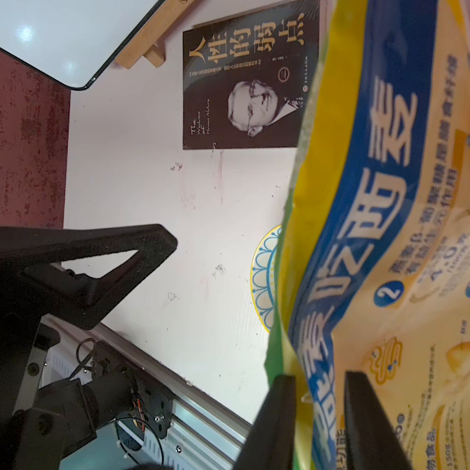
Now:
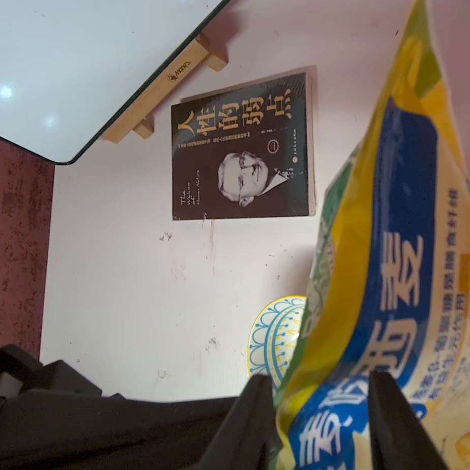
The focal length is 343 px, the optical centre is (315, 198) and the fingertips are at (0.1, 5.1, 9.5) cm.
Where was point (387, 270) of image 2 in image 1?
[377, 119]
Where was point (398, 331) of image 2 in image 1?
[387, 186]
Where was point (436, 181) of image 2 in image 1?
[435, 42]
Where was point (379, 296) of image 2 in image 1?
[367, 141]
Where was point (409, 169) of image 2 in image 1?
[405, 21]
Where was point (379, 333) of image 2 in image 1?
[367, 182]
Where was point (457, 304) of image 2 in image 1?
[448, 179]
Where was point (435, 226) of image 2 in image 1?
[431, 90]
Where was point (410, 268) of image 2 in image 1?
[401, 124]
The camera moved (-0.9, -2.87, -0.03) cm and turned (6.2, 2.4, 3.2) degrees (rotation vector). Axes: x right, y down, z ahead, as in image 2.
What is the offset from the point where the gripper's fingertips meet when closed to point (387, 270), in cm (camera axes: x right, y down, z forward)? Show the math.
In image 1: (377, 119)
Lens distortion: small, but non-square pixels can throw off triangulation
Depth ~ 9.1 cm
Right of the camera = (x - centre x) * depth / focal length = (387 - 315) * 9.1 / 343 = 1.9 cm
Down from the camera = (y - centre y) * depth / focal length = (270 - 198) * 9.1 / 343 = 1.9 cm
Offset = (right, down, depth) - fingertips = (1.9, 1.9, 9.1) - (0.1, 5.1, 9.5) = (1.8, -3.2, -0.4) cm
Is that point where the fingertips would close? no
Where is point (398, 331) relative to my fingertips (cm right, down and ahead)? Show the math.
In image 1: (387, 186)
Lens distortion: small, but non-square pixels can throw off triangulation
Depth ~ 9.6 cm
Right of the camera ~ 2.3 cm
Down from the camera ~ 3.5 cm
Offset = (right, down, depth) - fingertips = (2.3, 3.5, 9.6) - (0.1, 5.1, 9.5) = (2.2, -1.6, 0.1) cm
Is that point where the fingertips would close? maybe
